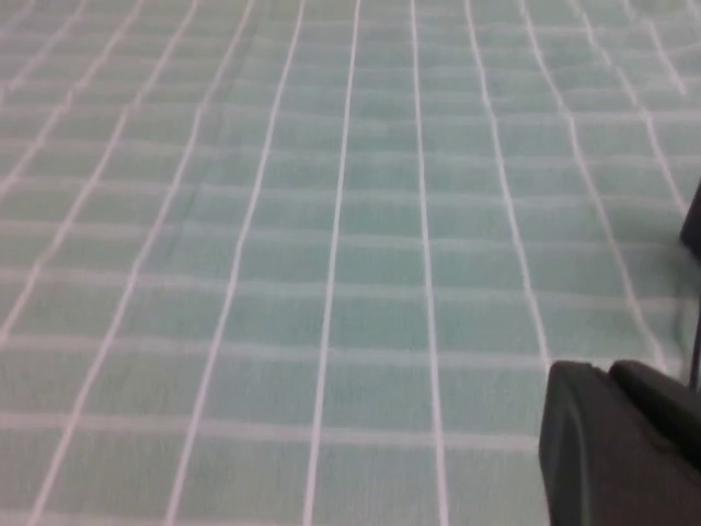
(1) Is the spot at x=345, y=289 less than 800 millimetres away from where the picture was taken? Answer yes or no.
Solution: yes
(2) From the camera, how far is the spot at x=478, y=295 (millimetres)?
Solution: approximately 321 millimetres
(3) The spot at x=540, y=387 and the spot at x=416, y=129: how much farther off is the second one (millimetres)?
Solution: approximately 154 millimetres
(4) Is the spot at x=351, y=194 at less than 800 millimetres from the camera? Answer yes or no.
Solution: yes
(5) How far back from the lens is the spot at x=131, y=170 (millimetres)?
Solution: approximately 403 millimetres
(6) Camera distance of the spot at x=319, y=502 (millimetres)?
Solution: approximately 243 millimetres
